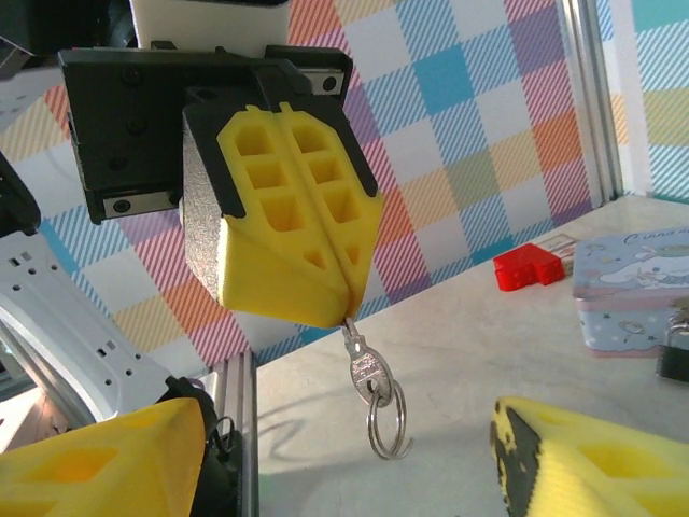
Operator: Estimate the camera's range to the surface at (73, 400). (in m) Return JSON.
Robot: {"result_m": 0.686}
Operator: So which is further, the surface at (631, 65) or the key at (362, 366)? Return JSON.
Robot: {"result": "surface at (631, 65)"}
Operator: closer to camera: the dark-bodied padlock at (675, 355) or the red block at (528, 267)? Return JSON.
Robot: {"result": "dark-bodied padlock"}
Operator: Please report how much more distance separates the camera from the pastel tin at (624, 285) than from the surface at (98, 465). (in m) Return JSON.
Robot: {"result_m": 0.335}
